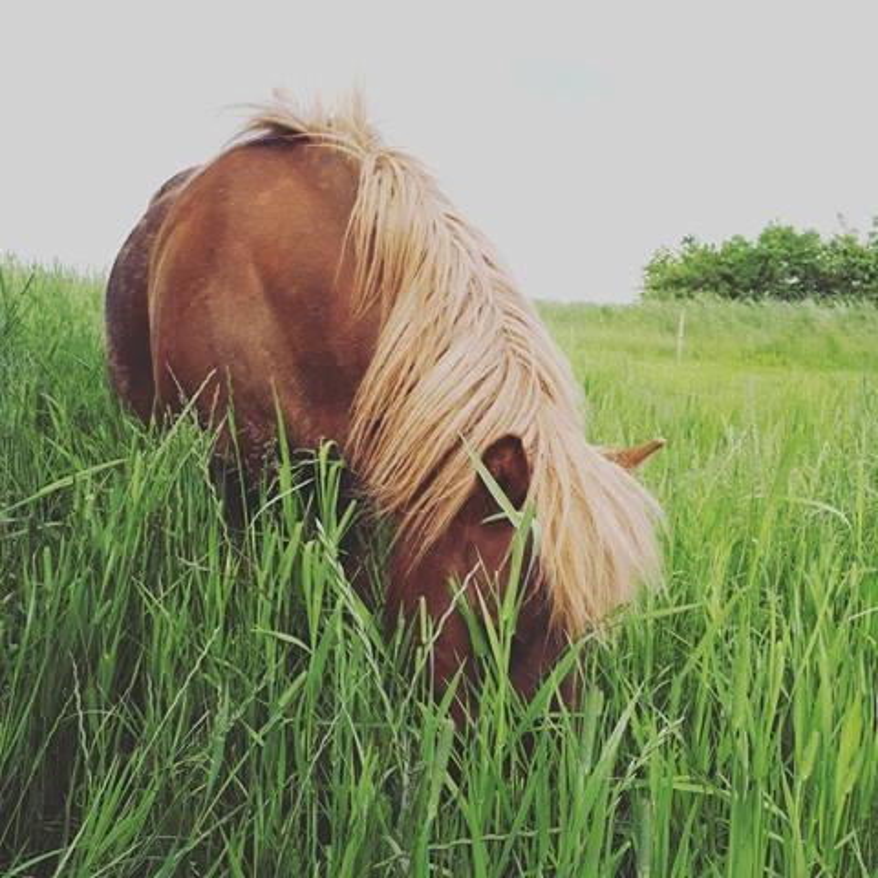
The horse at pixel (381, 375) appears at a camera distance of 9.8 feet.
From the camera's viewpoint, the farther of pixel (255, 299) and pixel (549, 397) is pixel (255, 299).
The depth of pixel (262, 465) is 11.1 feet.
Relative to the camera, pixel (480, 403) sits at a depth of 9.3 feet.
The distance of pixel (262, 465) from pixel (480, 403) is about 2.4 feet.
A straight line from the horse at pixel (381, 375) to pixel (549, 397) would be 1.1 feet long.
